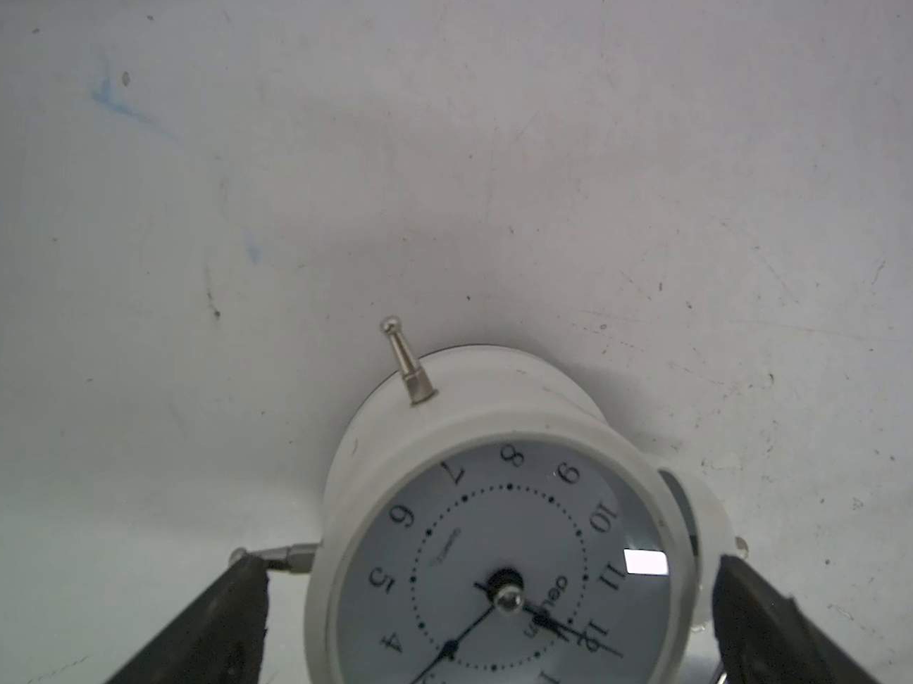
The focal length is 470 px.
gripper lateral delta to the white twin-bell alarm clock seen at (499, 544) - Right by 0.4 cm
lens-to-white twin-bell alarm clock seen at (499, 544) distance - 9.5 cm
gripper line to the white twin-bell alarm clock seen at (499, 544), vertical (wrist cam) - Up by 0.6 cm
